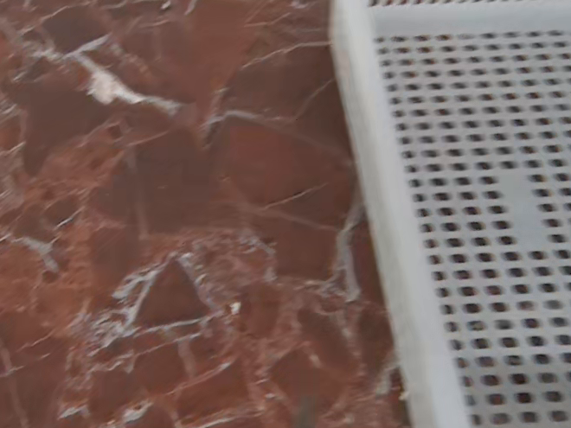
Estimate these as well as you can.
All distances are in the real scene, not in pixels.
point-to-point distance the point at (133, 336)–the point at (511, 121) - 290 millimetres
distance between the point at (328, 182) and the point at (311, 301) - 77 millimetres
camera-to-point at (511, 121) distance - 456 millimetres
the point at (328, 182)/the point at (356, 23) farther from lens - the point at (328, 182)
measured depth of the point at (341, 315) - 376 millimetres
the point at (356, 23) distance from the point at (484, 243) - 167 millimetres
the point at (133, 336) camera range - 335 millimetres
